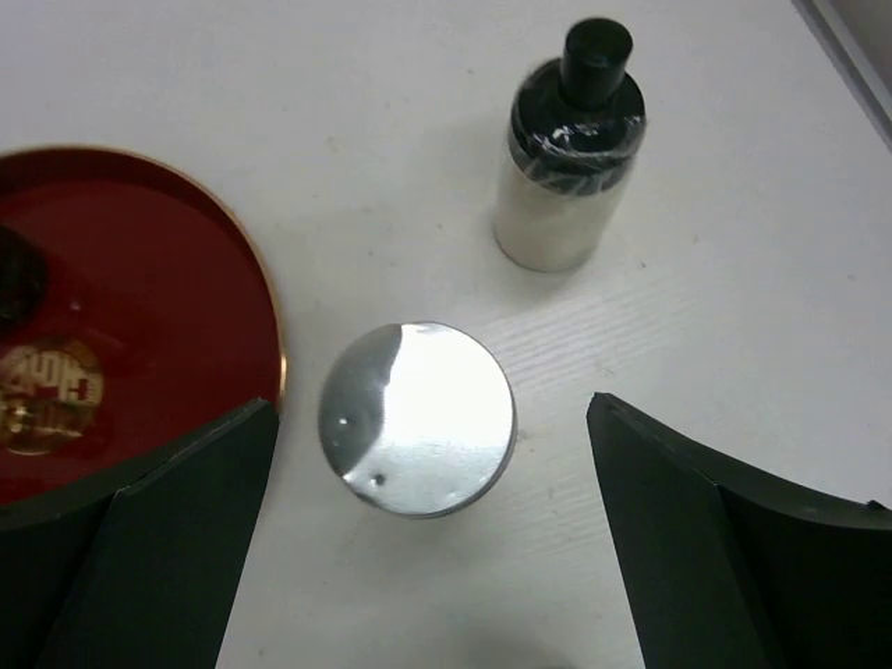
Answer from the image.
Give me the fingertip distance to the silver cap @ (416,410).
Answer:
Estimated at 9mm.
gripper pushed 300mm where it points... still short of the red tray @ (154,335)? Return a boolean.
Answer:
False
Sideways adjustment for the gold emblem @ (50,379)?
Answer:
226mm to the left to line up with the gold emblem @ (50,379).
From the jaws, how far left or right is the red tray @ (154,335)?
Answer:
Probably 169mm to the left.
